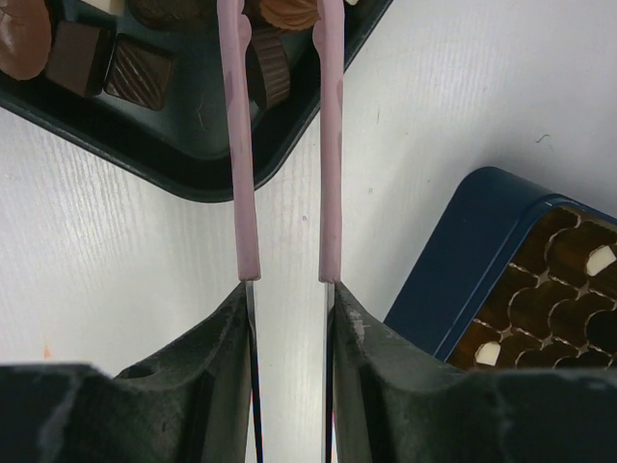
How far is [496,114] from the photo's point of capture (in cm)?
25.6

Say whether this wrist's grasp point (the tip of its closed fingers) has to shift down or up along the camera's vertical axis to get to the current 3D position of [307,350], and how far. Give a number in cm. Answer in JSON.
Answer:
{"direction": "down", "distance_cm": 6.4}

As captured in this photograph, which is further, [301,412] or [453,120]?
[301,412]

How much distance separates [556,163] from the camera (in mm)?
289

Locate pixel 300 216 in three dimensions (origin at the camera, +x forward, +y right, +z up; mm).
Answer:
(244, -5, 9)

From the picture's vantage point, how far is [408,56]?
8.76 inches

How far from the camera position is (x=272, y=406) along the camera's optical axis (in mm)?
307

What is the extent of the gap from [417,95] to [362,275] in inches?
4.60

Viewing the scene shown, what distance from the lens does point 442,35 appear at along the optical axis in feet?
0.733

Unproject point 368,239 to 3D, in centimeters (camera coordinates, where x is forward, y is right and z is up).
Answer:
(26.7, 3.8, -0.5)

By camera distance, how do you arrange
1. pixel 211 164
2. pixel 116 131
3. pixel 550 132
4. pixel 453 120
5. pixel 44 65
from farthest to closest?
pixel 550 132
pixel 453 120
pixel 211 164
pixel 116 131
pixel 44 65

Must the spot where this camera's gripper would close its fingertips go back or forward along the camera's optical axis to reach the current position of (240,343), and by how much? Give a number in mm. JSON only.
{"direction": "back", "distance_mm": 54}

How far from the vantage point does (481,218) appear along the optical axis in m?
0.246

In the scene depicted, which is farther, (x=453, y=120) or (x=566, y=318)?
(x=566, y=318)

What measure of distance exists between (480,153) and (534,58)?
0.061m

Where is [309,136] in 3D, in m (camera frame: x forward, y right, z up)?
(0.225, 0.001, 0.051)

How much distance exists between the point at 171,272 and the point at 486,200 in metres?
0.187

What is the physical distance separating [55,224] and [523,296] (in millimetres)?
294

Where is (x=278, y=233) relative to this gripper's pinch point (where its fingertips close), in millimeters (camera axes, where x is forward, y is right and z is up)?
(95, -12, 18)

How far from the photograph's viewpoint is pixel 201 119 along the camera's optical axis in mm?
202

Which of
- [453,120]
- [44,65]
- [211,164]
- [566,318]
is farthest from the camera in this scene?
[566,318]

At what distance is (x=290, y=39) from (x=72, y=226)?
0.465ft

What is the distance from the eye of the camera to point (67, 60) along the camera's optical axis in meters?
0.155

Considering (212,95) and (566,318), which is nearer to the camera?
(212,95)

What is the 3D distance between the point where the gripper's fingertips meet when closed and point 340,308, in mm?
39

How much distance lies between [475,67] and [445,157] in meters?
0.053

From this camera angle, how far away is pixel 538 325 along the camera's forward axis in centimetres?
29.9
